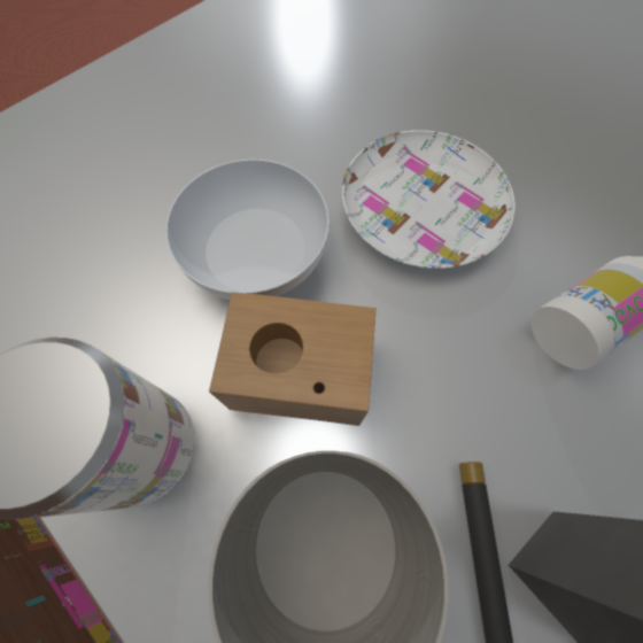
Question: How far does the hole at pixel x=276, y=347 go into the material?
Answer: Approx. 2.8 cm

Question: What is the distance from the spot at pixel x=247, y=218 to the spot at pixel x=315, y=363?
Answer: Approx. 15.8 cm

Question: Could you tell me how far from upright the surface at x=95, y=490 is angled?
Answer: Approx. 0°

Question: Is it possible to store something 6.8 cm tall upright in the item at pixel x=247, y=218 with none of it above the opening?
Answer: No

